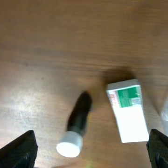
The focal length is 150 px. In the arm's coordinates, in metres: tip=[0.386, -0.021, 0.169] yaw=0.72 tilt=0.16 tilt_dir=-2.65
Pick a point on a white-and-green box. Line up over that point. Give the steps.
White-and-green box: at (128, 109)
Where the gripper would land: (110, 62)
Gap right in the image ≈ 0.035 m
Gap up in the image ≈ -0.074 m
Image right, in the arm's axes = (cos(yaw), sin(yaw)) = (cos(0.72), sin(0.72)) = (0.752, 0.659)
Image up, in the arm's axes = (-sin(yaw), cos(yaw)) = (-0.659, 0.752)
Move = gap right × image right + gap up × image up = 0.035 × (0.752, 0.659) + (-0.074) × (-0.659, 0.752) = (0.075, -0.033) m
Target = tip + move = (0.386, -0.021) + (0.075, -0.033) = (0.461, -0.054) m
Distance to move = √(0.075² + (-0.033)²) = 0.082 m
Lined up to begin with (within 0.02 m)? 0.082 ≥ 0.02, so no
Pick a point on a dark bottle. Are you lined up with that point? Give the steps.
Dark bottle: at (77, 123)
Where the gripper would land: (110, 62)
Gap right in the image ≈ -0.040 m
Gap up in the image ≈ -0.075 m
Image right, in the arm's axes = (cos(yaw), sin(yaw)) = (cos(0.72), sin(0.72)) = (0.752, 0.659)
Image up, in the arm's axes = (-sin(yaw), cos(yaw)) = (-0.659, 0.752)
Move = gap right × image right + gap up × image up = -0.040 × (0.752, 0.659) + (-0.075) × (-0.659, 0.752) = (0.019, -0.083) m
Target = tip + move = (0.386, -0.021) + (0.019, -0.083) = (0.405, -0.104) m
Distance to move = √(0.019² + (-0.083)²) = 0.085 m
Lined up (within 0.02 m)? 0.085 ≥ 0.02, so no
